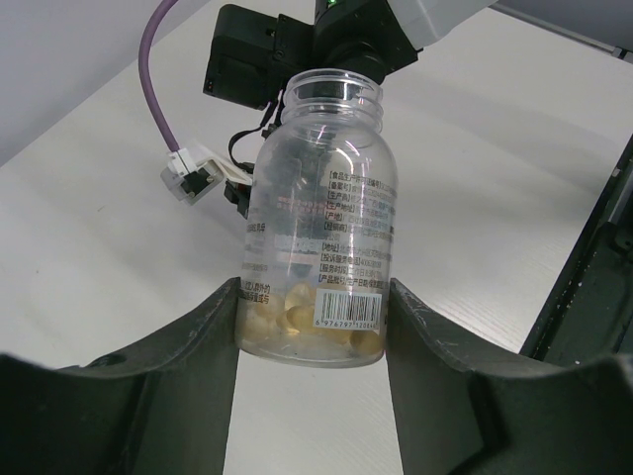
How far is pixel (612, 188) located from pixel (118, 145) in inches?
26.9 in
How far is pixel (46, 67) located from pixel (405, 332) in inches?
25.4 in
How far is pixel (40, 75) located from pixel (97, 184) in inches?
6.8 in
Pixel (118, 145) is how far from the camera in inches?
21.9 in
